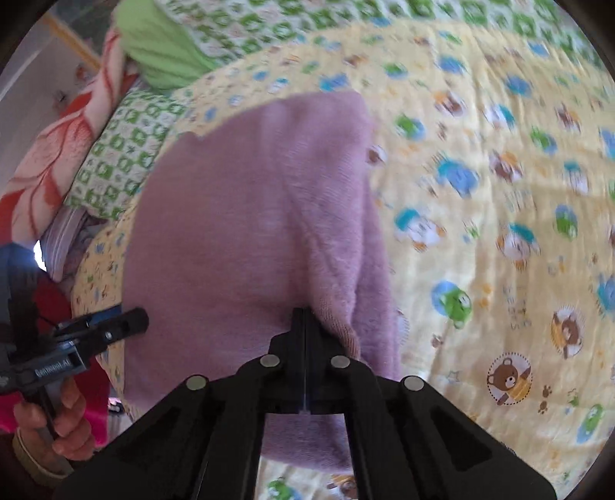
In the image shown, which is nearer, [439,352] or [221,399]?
[221,399]

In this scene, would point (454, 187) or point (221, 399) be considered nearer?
point (221, 399)

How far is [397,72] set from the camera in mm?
171

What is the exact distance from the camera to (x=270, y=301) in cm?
12.1

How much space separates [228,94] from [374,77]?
0.246 metres

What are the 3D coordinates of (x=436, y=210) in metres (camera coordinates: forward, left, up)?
(0.140, -0.088, 0.030)

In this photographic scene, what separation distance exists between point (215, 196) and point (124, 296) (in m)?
0.119

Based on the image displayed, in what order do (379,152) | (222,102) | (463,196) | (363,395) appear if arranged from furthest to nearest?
1. (222,102)
2. (379,152)
3. (463,196)
4. (363,395)

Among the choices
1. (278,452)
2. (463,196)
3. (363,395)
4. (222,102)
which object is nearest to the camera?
(363,395)

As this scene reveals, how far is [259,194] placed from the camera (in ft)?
0.458

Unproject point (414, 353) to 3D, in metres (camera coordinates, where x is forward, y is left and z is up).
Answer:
(0.118, -0.063, -0.057)

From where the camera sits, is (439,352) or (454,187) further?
(454,187)

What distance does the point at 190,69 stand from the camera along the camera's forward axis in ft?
1.215

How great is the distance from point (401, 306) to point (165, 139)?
1.747 ft

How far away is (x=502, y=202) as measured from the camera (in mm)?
119

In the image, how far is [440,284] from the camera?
0.125 meters

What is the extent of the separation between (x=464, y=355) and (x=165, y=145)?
0.566 meters

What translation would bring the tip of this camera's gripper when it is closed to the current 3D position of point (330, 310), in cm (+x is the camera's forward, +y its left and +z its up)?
(-2.7, -1.0, 1.2)

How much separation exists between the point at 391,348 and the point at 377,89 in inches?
8.61

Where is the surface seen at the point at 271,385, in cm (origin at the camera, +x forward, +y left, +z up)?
(7.1, 1.2, -4.5)

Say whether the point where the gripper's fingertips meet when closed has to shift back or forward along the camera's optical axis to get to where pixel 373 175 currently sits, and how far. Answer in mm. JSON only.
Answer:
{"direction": "forward", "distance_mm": 39}

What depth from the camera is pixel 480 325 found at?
105mm

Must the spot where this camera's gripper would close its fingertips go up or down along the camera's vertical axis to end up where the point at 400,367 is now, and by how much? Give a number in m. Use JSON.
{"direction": "down", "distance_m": 0.028}

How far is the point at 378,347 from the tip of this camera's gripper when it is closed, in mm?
43

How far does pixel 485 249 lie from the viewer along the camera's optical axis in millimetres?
118

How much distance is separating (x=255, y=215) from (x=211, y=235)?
0.108 ft

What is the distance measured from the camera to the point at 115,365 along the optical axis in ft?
0.751
